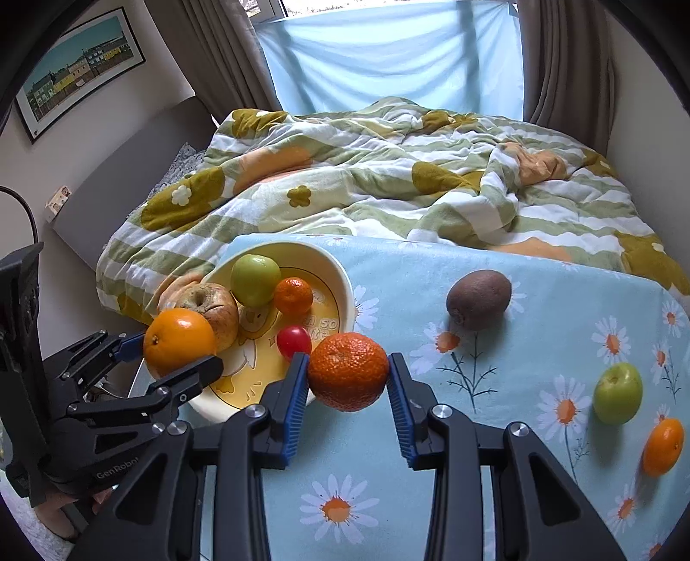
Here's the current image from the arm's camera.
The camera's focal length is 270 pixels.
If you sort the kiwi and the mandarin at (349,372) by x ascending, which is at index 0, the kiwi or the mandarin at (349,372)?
The mandarin.
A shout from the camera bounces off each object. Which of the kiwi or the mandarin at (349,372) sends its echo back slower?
The kiwi.
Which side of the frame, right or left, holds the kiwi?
Right.
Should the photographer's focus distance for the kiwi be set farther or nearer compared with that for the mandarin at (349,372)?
Farther.
